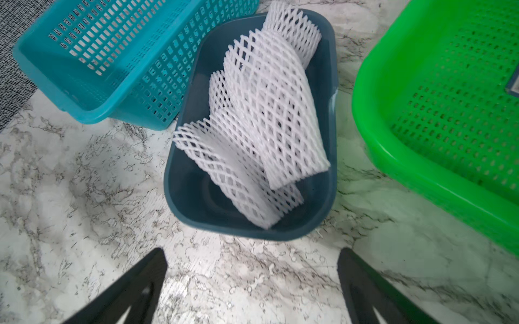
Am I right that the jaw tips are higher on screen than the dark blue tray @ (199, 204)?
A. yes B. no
B
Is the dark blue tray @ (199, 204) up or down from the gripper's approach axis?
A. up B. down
B
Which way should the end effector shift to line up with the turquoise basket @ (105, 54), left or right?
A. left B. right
A
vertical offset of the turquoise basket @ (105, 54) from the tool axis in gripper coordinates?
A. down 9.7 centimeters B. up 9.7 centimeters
B
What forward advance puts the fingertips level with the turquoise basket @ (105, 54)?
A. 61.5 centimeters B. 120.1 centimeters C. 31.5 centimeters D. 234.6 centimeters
C
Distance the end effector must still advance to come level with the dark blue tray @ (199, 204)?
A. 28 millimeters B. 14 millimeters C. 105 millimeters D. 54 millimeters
C
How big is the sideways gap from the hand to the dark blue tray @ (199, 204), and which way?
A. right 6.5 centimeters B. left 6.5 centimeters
B
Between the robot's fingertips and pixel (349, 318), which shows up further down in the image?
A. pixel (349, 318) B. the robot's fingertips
A
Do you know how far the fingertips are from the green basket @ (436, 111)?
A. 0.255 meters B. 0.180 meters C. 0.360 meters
A
